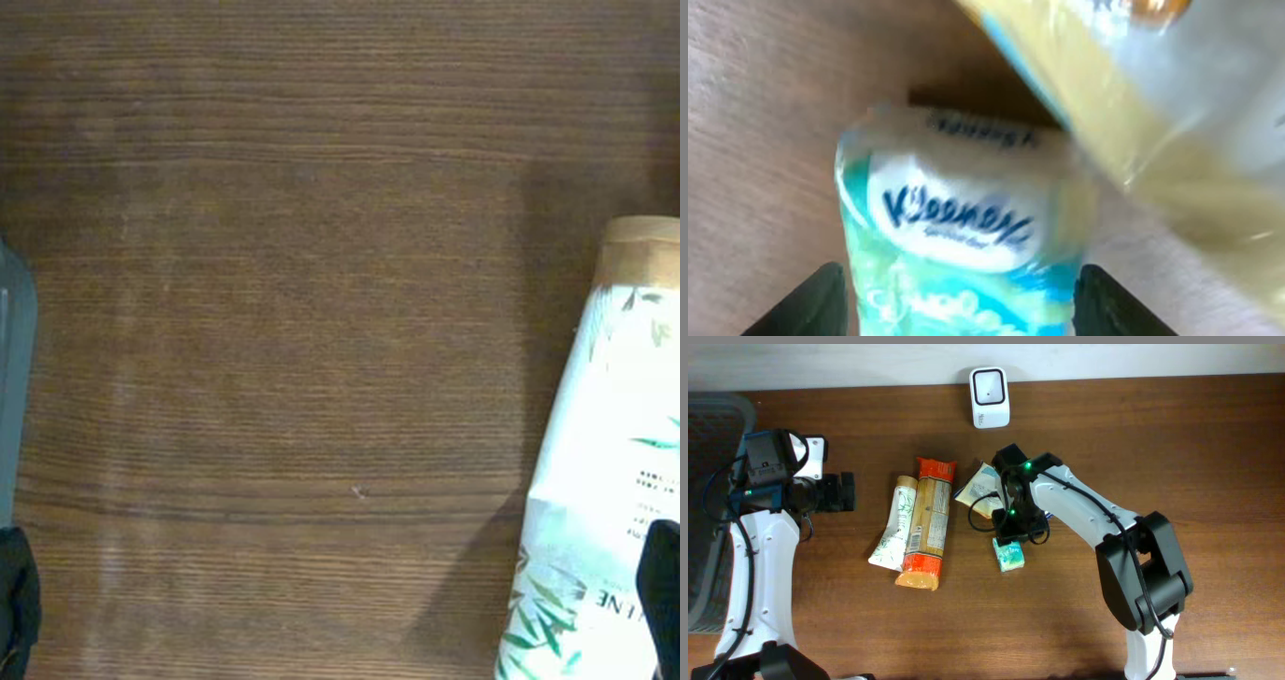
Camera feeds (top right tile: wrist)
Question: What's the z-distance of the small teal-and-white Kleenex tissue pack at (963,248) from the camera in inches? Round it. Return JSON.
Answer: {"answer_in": 4}

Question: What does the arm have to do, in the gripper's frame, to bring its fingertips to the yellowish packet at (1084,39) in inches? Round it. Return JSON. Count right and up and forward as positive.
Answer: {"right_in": 1, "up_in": 2, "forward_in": 1}

